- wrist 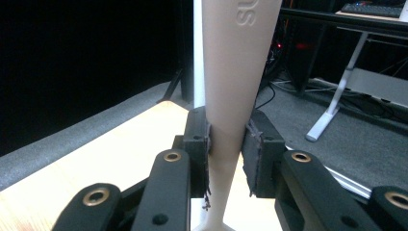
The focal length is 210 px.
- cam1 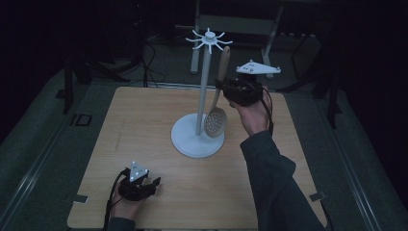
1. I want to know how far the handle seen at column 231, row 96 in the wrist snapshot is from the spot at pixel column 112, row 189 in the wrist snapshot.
About 0.05 metres.
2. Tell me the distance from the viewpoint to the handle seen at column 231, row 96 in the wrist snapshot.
About 0.08 metres.
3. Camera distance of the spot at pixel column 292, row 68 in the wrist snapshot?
About 1.90 metres.
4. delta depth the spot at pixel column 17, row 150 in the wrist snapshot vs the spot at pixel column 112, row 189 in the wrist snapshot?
About 1.22 metres.
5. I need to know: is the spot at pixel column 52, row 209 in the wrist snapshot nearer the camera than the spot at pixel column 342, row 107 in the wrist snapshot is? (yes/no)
Yes.
